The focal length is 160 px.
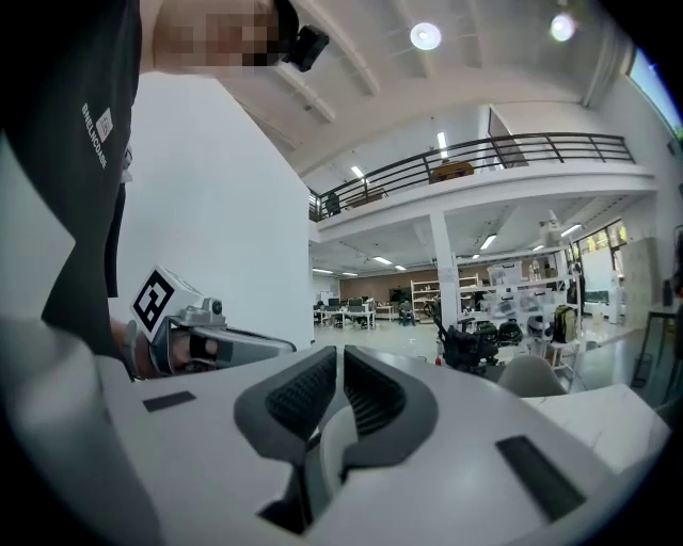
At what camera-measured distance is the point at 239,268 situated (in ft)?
2.223

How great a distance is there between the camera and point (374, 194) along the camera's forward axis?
3.022m

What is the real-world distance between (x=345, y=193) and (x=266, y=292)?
3120 millimetres

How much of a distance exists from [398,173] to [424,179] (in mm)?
607

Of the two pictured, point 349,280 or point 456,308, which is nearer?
point 456,308

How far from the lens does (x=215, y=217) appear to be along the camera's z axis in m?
0.592

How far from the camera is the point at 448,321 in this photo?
189.3 centimetres

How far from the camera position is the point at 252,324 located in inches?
27.15

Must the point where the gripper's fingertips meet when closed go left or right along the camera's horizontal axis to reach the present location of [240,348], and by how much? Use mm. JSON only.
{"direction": "left", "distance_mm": 86}

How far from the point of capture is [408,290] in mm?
5151

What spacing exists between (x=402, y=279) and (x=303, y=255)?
4.783 m

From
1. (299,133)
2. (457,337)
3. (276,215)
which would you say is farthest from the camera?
(299,133)

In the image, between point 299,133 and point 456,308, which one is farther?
point 299,133

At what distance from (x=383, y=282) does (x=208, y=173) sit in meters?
5.404

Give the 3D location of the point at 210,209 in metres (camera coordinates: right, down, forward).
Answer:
(-0.590, -0.266, 0.576)

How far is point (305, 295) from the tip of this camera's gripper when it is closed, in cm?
97.6

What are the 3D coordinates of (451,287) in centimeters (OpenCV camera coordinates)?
(149.2, 25.2, 193.9)

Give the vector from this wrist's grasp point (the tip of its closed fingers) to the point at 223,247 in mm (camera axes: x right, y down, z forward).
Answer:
(-526, -148, 515)

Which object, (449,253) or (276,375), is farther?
(449,253)

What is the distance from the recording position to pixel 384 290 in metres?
5.421

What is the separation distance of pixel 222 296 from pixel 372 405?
2.453 feet

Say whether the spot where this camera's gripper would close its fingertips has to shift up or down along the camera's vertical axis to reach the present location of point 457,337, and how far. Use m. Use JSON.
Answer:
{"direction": "down", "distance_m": 0.721}

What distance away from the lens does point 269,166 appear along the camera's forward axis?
894 millimetres

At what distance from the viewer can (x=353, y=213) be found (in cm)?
287.7

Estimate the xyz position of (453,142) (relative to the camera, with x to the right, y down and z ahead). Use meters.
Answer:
(2.863, -3.291, 3.020)

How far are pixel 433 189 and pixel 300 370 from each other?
9.107ft

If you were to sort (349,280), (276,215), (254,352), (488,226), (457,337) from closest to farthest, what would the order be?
(254,352) → (276,215) → (457,337) → (488,226) → (349,280)
